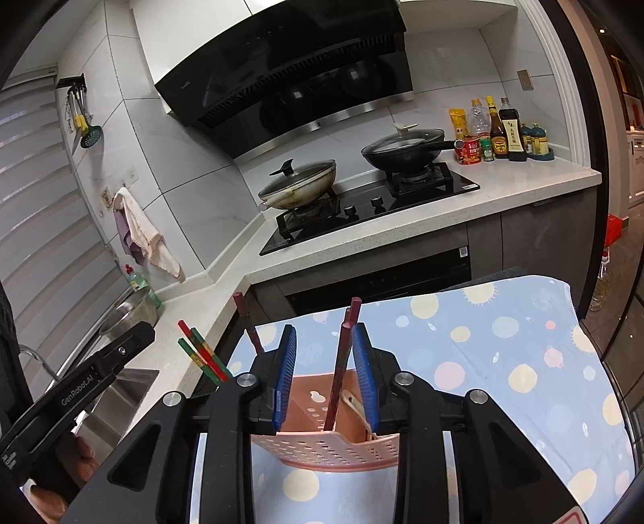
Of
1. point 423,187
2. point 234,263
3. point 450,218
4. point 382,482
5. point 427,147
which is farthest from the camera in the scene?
point 234,263

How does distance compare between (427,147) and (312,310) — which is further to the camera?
(312,310)

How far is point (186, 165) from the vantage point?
77.4 centimetres

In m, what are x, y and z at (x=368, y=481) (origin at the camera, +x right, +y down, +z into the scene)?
(0.054, 0.254, 0.218)

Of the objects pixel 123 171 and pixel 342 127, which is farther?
pixel 342 127

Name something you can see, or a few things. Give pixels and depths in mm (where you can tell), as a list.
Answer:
- dark red chopsticks [342,358]
- dotted tabletop [502,350]: 287 mm

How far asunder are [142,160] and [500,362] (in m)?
1.014

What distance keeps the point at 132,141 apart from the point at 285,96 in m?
0.611

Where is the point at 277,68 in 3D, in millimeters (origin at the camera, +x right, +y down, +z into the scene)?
(-158, -683, 628)

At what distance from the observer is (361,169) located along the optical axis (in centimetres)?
109.9

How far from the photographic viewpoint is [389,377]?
82 mm

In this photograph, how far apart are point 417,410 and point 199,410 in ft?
0.229

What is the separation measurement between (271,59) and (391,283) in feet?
2.758

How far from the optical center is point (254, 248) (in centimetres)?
94.7

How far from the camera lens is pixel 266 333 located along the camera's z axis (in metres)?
0.536

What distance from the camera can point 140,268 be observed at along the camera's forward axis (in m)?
0.806

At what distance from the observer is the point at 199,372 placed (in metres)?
0.474

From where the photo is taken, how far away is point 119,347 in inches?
4.73
